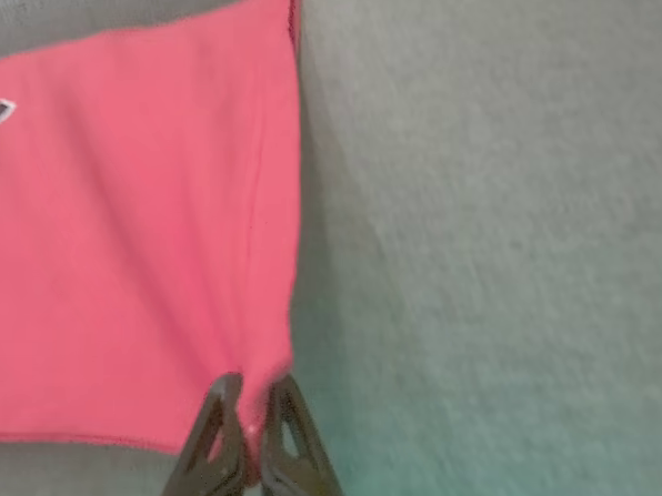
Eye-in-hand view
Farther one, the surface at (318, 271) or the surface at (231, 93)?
The surface at (231, 93)
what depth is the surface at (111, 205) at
17.6 centimetres
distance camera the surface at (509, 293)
15.3 centimetres
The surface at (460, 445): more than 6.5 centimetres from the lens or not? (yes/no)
Yes
